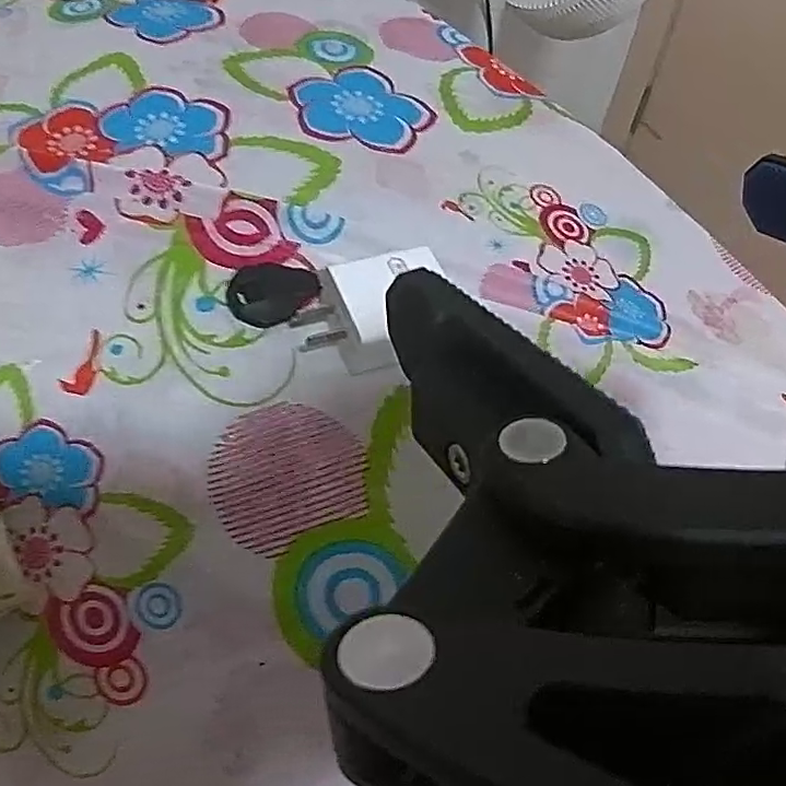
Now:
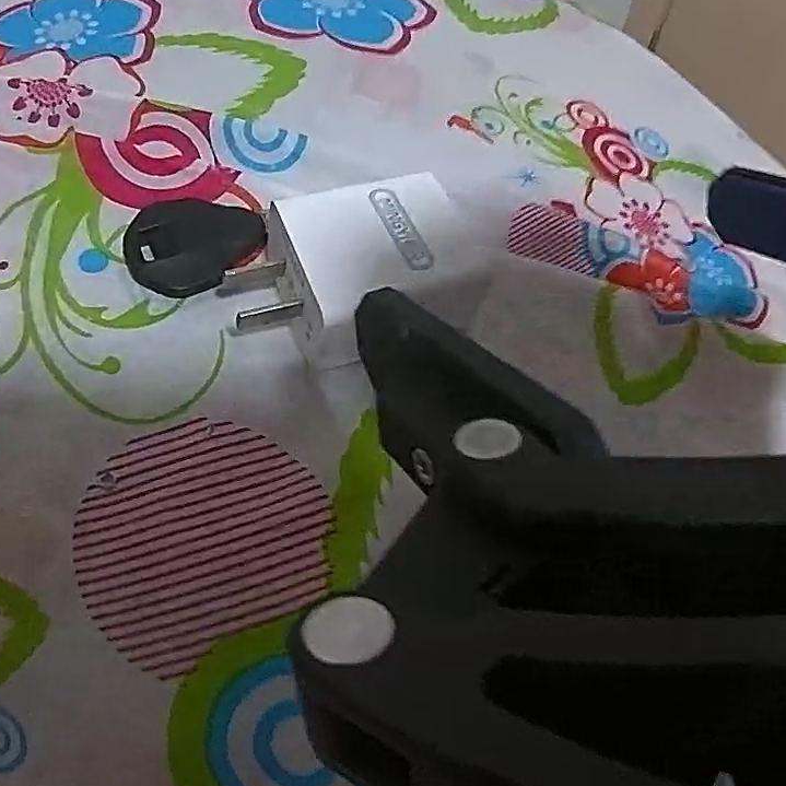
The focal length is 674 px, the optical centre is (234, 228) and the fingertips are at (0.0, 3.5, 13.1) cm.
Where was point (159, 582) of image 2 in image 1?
[262, 500]
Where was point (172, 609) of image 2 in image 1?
[270, 516]
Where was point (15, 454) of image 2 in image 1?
[165, 427]
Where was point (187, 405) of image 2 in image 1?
[274, 394]
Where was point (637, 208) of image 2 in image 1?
[576, 264]
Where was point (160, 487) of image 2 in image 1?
[259, 443]
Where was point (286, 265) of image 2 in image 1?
[335, 306]
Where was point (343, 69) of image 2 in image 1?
[368, 165]
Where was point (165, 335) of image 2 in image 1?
[257, 351]
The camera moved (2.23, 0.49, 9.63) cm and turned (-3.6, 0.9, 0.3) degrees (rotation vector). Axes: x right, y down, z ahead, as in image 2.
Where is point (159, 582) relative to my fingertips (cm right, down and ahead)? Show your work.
Same point in image 1: (262, 500)
Lens distortion: too large to triangulate
Depth: about 12.7 cm
Right of the camera: about -1.6 cm
Down from the camera: about 7.4 cm
Offset = (right, down, depth) - fingertips = (-1.6, 7.4, 12.7) - (0.0, 3.5, 13.1) = (-1.6, 3.9, -0.4) cm
Would closing now pinch that exact spot? no
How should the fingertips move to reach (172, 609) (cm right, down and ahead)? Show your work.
Same point in image 1: (270, 516)
Lens distortion: too large to triangulate
Depth: about 12.3 cm
Right of the camera: about -1.3 cm
Down from the camera: about 7.9 cm
Offset = (right, down, depth) - fingertips = (-1.3, 7.9, 12.3) - (0.0, 3.5, 13.1) = (-1.3, 4.4, -0.8) cm
Would closing now pinch that exact spot? no
